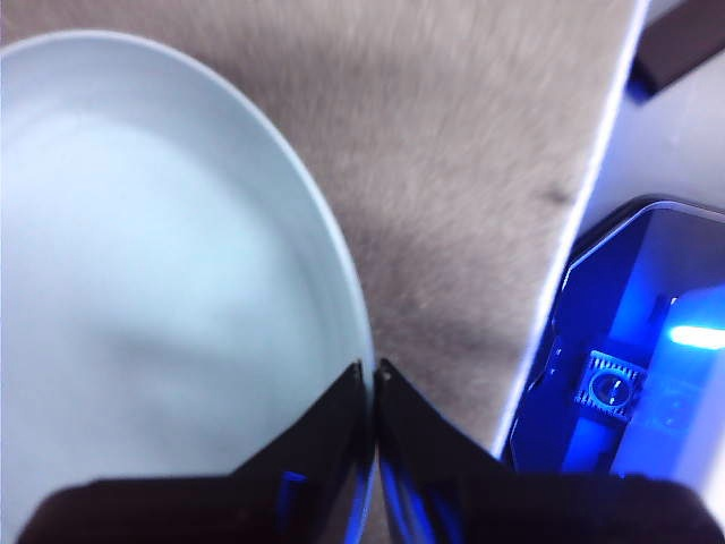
The plate seen at column 148, row 249 lies at a distance from the surface at column 475, row 62 of about 11.9 centimeters.
In this image, the depth of the surface at column 290, row 444 is roughly 8.8 centimeters.
Between the surface at column 401, row 256 and the surface at column 30, row 379, the one more in the foreground is the surface at column 401, row 256.
The camera depth at the plate seen at column 148, row 249 is 17.1 centimeters.
Along the camera's viewing axis, the surface at column 603, row 358 is 76.1 centimeters out.
The distance between the lens and the surface at column 127, row 42 is 15.0 centimeters.
